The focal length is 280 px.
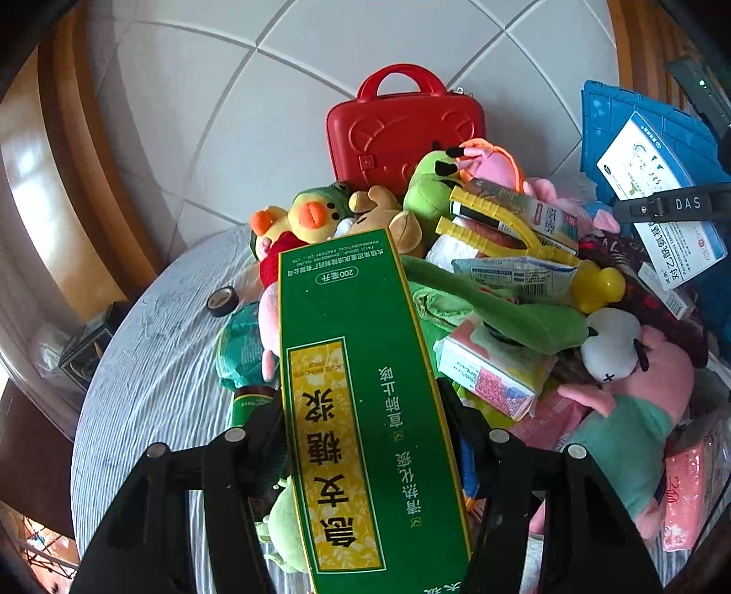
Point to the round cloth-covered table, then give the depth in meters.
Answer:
[151,347], 0.385 meters

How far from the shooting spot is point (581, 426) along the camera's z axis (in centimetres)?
15.7

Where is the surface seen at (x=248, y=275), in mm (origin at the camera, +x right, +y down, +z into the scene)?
(-208, -61, 470)

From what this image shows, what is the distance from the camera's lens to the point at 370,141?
0.417 metres

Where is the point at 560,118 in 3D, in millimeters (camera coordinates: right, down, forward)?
(568, -554, 518)

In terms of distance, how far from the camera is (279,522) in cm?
12.5

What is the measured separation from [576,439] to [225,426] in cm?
33.8

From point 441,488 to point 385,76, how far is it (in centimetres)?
54.7

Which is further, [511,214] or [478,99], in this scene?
[478,99]

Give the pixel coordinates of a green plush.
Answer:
(494, 311)

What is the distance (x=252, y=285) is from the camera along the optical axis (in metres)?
0.444

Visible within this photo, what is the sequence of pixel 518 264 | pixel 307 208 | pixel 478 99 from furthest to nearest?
pixel 478 99
pixel 307 208
pixel 518 264

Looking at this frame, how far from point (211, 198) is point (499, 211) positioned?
0.672m

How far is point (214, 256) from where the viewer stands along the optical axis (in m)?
0.574

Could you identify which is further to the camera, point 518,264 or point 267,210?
point 267,210

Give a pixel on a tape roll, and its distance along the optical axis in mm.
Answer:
[222, 300], 411 mm

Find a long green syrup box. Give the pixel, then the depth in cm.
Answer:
(361, 389), 8.8 cm

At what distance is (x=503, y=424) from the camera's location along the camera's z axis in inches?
7.26

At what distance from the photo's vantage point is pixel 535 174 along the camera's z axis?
2.132 ft

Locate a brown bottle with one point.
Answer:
(249, 402)

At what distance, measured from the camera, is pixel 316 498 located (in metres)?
0.071

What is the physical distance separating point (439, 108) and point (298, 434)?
51.2 centimetres
